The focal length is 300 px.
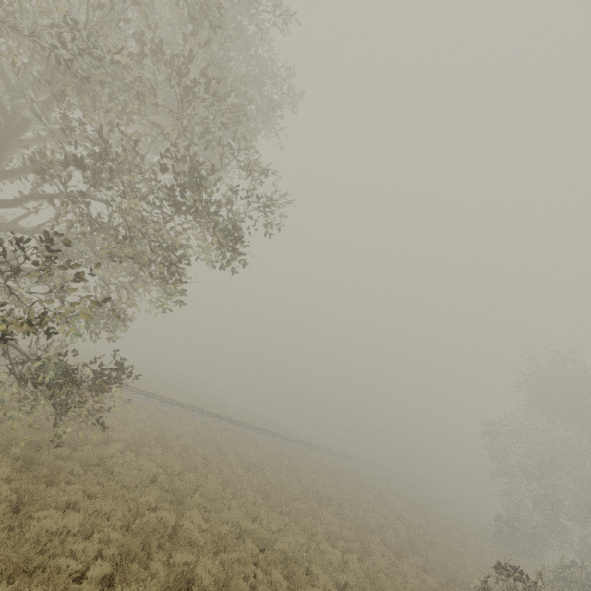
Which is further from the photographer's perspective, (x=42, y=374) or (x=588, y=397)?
(x=588, y=397)

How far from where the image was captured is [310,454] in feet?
111

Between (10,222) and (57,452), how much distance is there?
302 inches

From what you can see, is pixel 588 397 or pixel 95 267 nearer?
pixel 95 267

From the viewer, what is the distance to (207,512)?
10.7 metres

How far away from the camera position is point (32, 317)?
218 inches

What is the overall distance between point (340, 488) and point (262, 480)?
10.3m

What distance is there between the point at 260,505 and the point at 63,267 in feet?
45.7

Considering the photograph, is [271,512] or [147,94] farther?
[271,512]

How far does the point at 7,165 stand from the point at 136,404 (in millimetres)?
18196

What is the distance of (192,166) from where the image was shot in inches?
294

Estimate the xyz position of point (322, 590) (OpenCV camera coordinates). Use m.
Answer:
(0.80, 8.67, 8.69)

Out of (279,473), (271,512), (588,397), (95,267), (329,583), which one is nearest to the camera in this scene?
(95,267)

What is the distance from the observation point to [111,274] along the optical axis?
1068cm

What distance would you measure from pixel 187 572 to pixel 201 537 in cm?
142

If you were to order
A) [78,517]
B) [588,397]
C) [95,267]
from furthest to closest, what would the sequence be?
[588,397], [78,517], [95,267]

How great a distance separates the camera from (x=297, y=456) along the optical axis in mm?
28750

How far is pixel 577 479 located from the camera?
23859mm

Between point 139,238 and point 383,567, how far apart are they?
590 inches

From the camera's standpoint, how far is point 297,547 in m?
10.8
